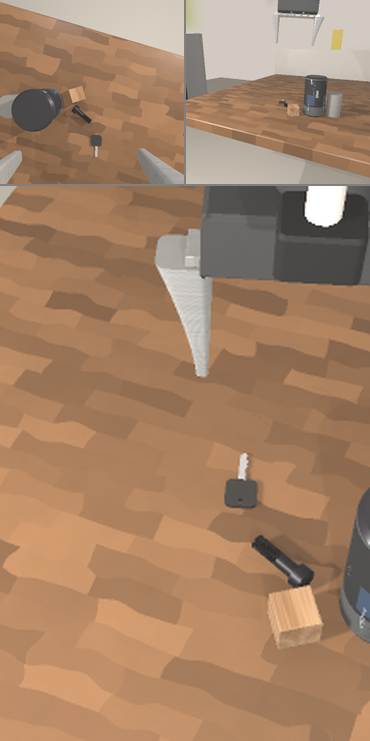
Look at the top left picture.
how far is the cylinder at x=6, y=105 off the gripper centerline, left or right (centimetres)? left 14.4
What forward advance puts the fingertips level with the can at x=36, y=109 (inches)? 3.6
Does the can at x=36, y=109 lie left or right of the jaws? left
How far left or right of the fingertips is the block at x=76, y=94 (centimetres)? left 1.6
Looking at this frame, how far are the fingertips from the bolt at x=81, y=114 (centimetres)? 20.0
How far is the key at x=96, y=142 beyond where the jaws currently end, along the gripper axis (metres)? 0.207
